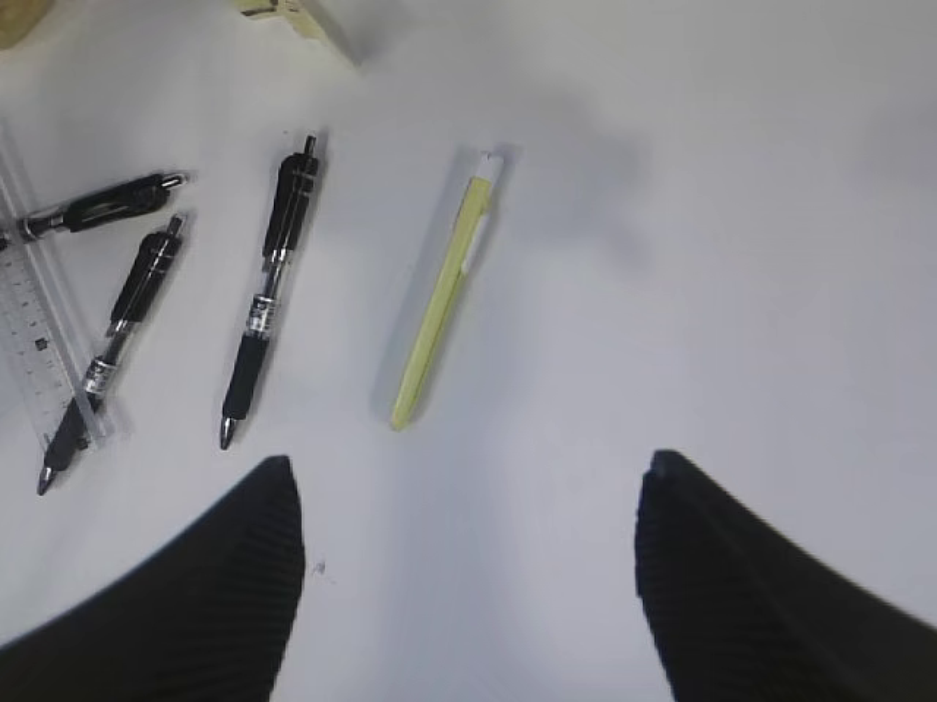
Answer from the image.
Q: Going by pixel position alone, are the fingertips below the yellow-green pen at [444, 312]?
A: Yes.
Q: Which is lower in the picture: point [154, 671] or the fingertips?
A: In the picture, point [154, 671] appears lower than the fingertips.
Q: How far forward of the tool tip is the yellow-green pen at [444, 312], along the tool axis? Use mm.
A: 187 mm more.
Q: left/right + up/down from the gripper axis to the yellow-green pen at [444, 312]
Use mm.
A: Move 5 mm to the left and 52 mm down.
